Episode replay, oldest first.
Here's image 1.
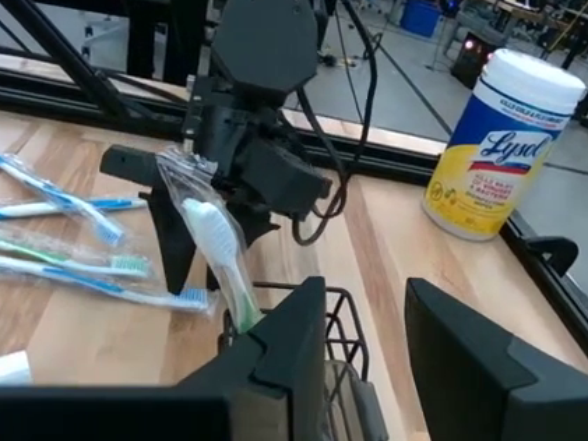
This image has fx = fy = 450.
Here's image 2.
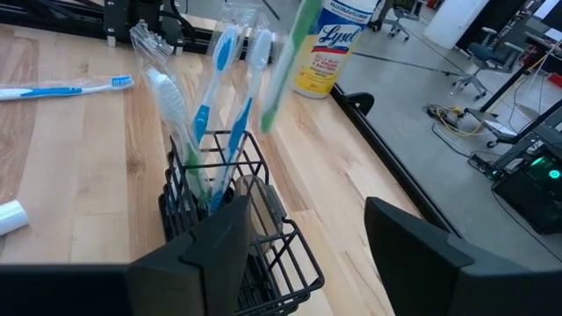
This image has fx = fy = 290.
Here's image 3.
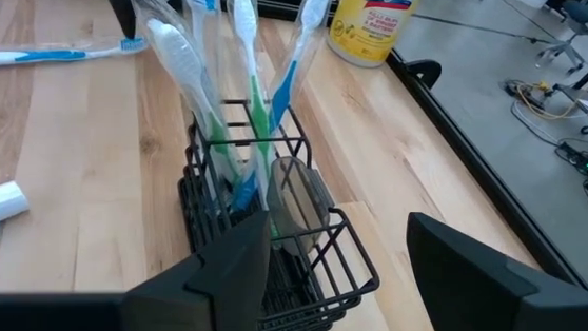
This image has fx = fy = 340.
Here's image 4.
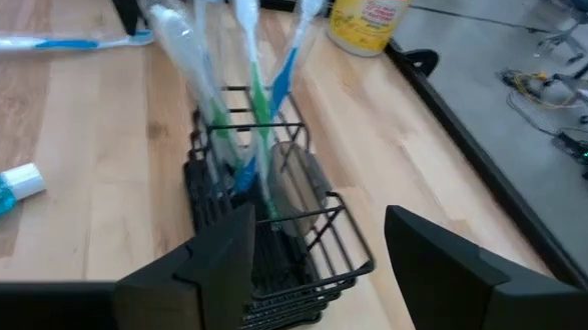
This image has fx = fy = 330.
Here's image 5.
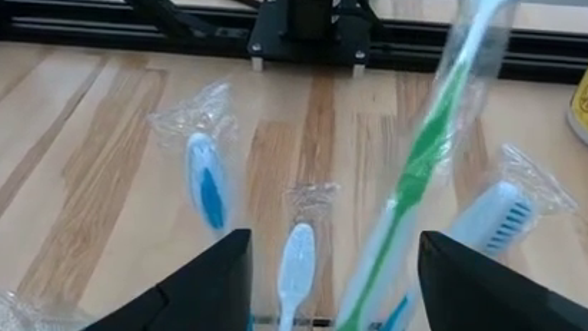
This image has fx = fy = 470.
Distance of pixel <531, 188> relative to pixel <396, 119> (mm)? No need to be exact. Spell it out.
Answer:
One hundred thirty-two millimetres.
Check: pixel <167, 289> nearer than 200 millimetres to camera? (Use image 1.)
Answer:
No.
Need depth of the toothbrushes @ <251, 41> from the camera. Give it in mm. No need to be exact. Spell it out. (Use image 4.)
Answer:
Two hundred twenty millimetres.
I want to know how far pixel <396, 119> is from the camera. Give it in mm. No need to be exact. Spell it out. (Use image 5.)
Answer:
Four hundred forty-seven millimetres.
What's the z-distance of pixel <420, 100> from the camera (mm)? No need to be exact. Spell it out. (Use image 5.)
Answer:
Four hundred sixty-seven millimetres.
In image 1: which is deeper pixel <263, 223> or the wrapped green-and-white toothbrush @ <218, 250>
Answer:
Pixel <263, 223>.
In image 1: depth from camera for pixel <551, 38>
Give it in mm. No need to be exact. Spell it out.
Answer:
Four thousand five hundred forty-seven millimetres.
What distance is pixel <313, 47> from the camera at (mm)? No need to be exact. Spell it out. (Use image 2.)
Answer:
Five hundred sixteen millimetres.
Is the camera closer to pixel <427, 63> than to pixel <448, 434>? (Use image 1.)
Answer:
No.
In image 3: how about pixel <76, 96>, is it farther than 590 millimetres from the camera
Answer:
No.
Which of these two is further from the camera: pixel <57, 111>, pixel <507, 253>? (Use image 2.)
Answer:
Pixel <507, 253>.
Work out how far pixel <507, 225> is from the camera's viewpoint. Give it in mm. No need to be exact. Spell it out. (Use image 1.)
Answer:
Five hundred eighty-two millimetres.
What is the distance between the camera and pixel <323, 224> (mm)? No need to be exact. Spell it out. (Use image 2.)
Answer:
Three hundred sixty millimetres.
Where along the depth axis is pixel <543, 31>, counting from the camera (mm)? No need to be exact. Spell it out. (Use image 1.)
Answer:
Four thousand five hundred thirty-seven millimetres.
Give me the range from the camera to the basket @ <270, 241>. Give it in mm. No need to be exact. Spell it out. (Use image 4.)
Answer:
Two hundred seventy-seven millimetres.
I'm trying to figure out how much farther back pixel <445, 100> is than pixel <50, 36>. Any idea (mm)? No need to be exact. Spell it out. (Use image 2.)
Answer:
Three thousand two hundred ninety-six millimetres.
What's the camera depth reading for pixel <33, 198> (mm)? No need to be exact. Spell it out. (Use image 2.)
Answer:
Two hundred fifty-nine millimetres.
